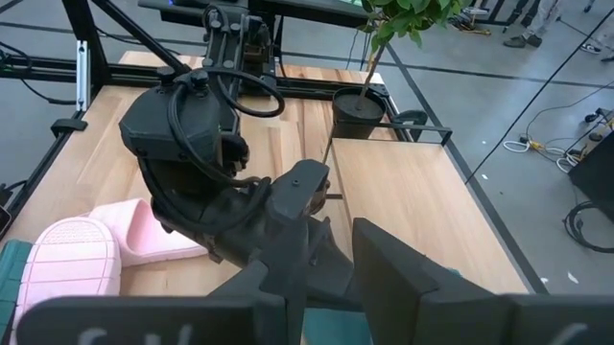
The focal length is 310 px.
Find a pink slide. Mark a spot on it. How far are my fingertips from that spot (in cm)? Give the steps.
Where the fingertips would meet: at (334, 226), depth ≈ 10.9 cm
Pink slide: at (148, 244), depth ≈ 45.5 cm
Forward = object depth - fingertip depth = 45.5 - 10.9 = 34.6 cm
Right of the fingertips ≈ -24.0 cm
Down from the fingertips ≈ 8.6 cm
Straight-line distance = sqrt(forward^2 + right^2 + down^2) = sqrt(34.6^2 + (-24.0)^2 + 8.6^2) = 43.0 cm
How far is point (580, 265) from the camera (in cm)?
157.5
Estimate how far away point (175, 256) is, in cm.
46.5
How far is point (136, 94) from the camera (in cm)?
75.1
